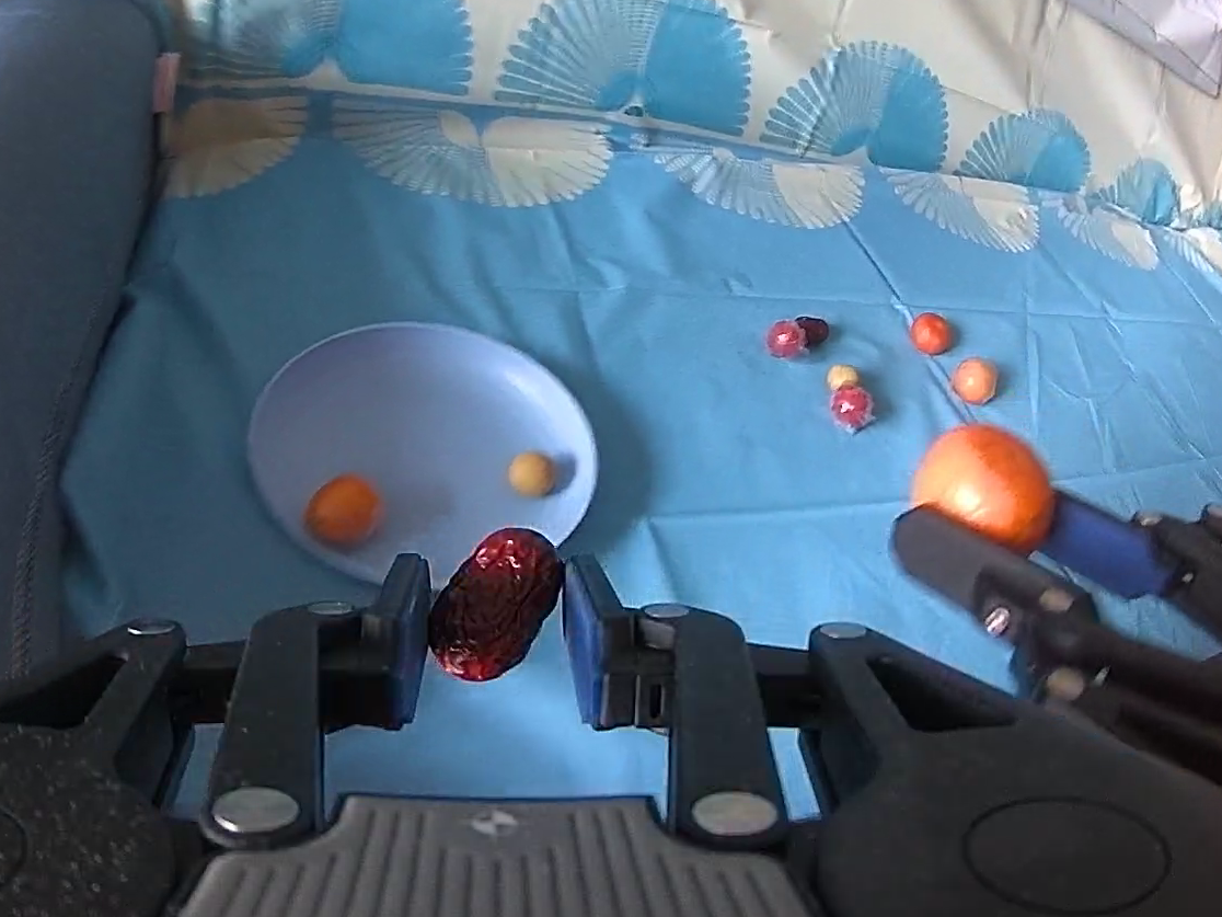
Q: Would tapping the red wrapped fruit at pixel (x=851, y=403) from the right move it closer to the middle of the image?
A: yes
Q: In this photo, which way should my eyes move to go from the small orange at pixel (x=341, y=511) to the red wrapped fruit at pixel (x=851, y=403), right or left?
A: right
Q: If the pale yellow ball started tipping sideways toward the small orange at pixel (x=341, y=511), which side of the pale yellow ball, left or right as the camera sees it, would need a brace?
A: left
